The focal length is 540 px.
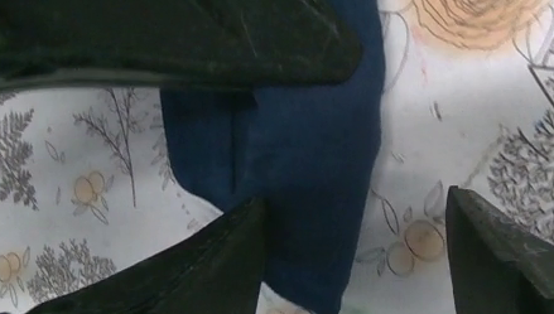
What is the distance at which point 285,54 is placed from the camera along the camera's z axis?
0.134m

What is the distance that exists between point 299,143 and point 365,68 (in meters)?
0.029

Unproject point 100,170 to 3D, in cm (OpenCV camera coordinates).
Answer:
(-6.6, 0.5, 22.0)

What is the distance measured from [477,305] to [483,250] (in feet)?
0.047

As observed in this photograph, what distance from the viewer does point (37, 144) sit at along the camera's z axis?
0.772 feet

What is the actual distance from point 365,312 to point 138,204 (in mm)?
94

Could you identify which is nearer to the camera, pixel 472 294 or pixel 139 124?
pixel 472 294

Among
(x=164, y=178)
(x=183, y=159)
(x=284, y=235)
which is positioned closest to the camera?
(x=284, y=235)

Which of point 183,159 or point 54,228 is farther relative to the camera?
point 54,228

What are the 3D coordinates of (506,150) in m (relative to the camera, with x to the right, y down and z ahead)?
(0.065, -0.002, 0.145)

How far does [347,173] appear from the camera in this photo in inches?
5.92

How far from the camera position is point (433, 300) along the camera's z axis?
16.0cm

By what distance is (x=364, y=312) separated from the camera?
0.172 m

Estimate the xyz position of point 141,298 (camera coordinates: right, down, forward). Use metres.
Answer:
(-0.018, 0.019, 0.079)

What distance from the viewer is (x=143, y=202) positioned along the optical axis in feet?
0.693

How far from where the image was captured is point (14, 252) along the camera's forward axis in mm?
248

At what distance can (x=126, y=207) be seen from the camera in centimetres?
21.6

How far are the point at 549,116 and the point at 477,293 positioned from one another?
6.0 cm

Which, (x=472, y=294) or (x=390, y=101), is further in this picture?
(x=390, y=101)

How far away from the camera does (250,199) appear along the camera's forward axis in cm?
14.0

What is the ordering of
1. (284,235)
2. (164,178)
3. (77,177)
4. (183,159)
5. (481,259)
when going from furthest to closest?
(77,177), (164,178), (183,159), (284,235), (481,259)

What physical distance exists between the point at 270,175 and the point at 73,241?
115 mm

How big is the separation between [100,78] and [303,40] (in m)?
0.049
